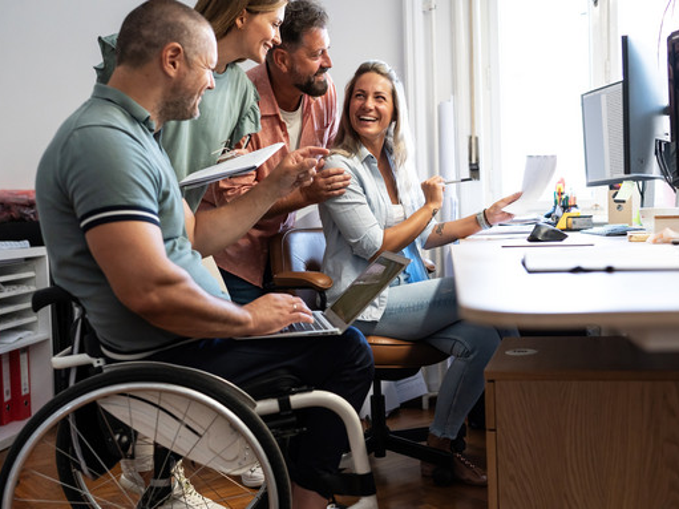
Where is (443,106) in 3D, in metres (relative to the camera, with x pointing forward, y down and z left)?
(3.37, -0.60, -0.42)

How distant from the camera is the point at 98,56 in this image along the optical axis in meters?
3.79

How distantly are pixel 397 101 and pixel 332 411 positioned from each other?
131 centimetres

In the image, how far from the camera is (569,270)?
3.87 feet

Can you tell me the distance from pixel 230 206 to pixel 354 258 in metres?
0.55

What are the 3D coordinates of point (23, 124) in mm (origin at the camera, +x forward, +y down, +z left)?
(3794, -574, 1391)

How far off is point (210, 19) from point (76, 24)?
5.93ft

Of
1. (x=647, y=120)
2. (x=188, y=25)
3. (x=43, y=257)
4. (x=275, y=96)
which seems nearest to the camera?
(x=188, y=25)

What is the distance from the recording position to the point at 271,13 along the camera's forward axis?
2205 millimetres

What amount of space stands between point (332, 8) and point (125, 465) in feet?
8.16

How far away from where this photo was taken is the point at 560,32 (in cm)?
354

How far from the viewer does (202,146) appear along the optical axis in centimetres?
219

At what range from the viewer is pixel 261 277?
257 cm

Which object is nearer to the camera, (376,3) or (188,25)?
(188,25)

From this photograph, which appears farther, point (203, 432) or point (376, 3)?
point (376, 3)

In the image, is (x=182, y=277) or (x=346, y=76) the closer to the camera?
(x=182, y=277)

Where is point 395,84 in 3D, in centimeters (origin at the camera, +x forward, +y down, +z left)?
(261, -53, -17)

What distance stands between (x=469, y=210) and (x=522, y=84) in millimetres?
615

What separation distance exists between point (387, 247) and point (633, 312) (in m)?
1.60

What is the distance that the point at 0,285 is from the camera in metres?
3.23

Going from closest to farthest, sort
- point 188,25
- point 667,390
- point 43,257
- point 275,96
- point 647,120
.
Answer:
1. point 667,390
2. point 188,25
3. point 647,120
4. point 275,96
5. point 43,257

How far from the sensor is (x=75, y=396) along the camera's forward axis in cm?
136

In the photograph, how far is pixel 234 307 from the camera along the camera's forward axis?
1.47 m
